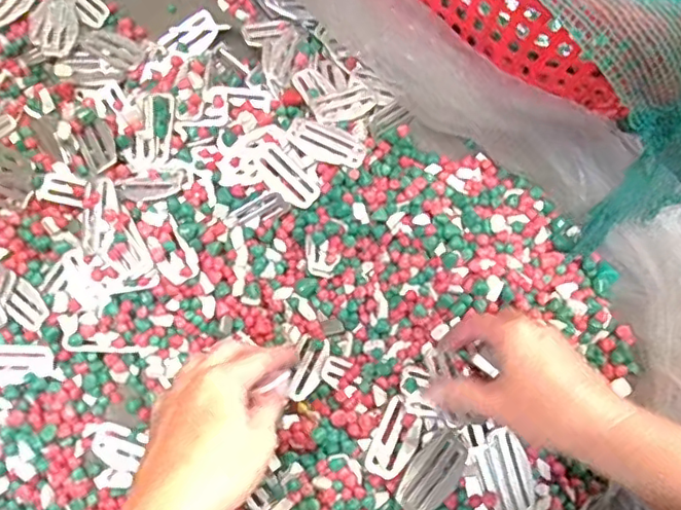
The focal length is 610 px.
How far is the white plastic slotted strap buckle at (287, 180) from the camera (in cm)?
48.8
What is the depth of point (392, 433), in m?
0.41
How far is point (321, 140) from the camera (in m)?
0.49
